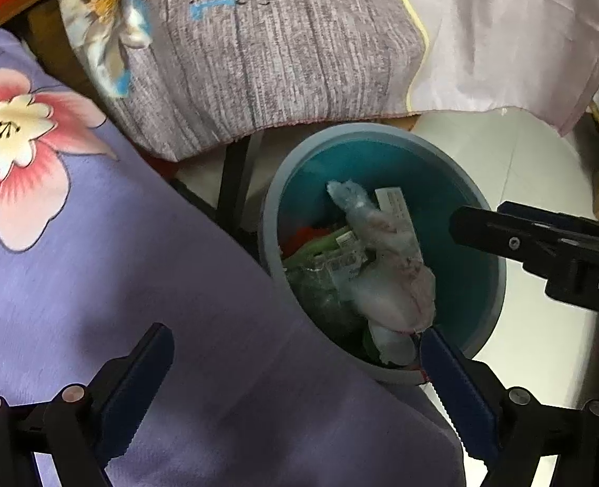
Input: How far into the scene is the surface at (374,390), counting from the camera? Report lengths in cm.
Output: 15.1
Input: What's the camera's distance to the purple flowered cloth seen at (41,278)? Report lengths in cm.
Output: 12.1
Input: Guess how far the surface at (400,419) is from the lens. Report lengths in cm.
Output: 14.3
